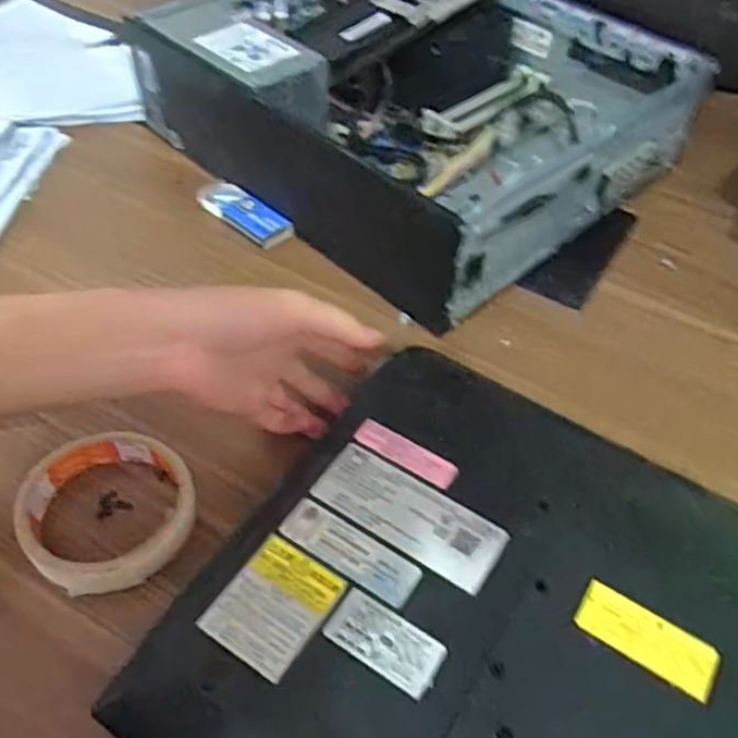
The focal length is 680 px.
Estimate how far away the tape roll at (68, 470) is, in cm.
37.3
